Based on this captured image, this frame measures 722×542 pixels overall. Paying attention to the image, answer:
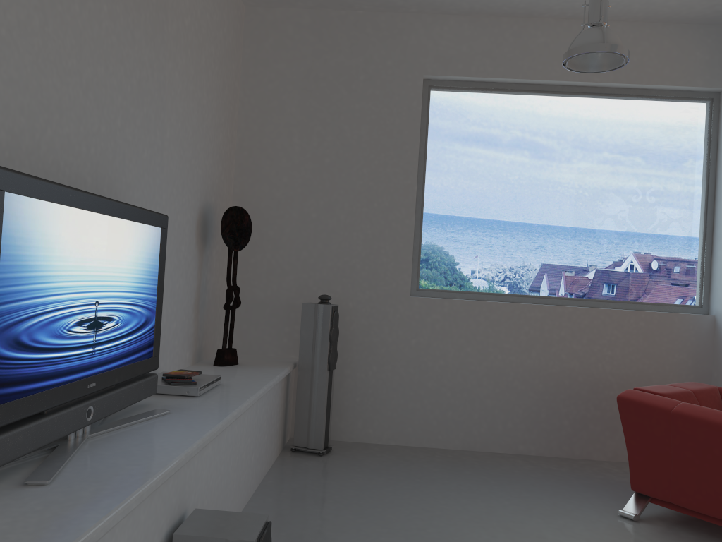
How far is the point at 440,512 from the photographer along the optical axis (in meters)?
3.62

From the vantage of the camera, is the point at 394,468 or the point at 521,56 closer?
the point at 394,468

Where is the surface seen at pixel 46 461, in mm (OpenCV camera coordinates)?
(-1015, 615, 2017)

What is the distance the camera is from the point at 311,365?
464 centimetres

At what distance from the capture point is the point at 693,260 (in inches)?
199

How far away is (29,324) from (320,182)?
336 centimetres

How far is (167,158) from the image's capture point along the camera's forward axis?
3646 mm

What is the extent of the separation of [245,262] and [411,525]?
2570mm

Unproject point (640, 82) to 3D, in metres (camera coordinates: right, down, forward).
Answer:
(2.23, -1.50, 4.99)

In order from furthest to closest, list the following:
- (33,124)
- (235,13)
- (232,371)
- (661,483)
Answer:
(235,13) > (232,371) > (661,483) > (33,124)

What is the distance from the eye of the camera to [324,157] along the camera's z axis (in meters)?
5.11

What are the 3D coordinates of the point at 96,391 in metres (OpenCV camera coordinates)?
(-1.02, 0.46, 2.40)

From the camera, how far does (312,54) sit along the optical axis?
16.8 feet

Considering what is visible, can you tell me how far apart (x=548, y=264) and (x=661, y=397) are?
1.62m

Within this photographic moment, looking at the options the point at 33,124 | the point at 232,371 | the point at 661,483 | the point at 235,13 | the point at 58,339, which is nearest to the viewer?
the point at 58,339

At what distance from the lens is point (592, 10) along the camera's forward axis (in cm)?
375

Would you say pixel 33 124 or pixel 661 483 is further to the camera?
pixel 661 483

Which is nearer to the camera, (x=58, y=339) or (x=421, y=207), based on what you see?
(x=58, y=339)

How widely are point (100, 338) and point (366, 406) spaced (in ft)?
9.71

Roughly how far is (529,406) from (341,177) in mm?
2378

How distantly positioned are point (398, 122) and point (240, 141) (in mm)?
1299

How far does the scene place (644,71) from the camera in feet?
16.4

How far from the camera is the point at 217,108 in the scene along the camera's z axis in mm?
4569
